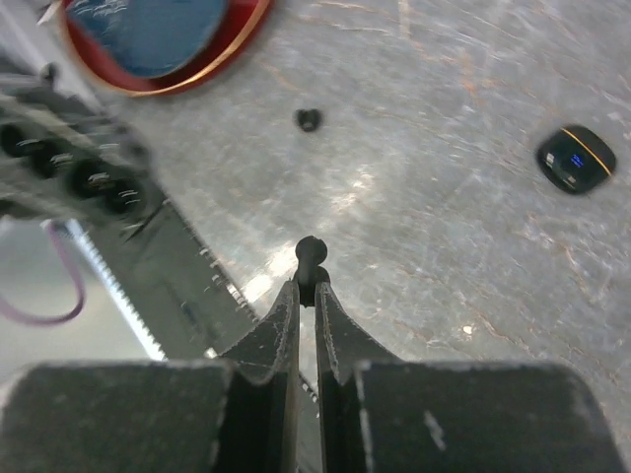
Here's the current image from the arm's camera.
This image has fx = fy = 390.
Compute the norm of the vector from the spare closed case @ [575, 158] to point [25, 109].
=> about 35.2 centimeters
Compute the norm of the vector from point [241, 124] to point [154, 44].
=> about 14.6 centimeters
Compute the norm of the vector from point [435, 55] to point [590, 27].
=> about 12.3 centimeters
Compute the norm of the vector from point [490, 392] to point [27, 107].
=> about 20.1 centimeters
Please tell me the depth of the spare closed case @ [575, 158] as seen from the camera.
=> about 29.6 centimeters
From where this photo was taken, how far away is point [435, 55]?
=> about 35.4 centimeters
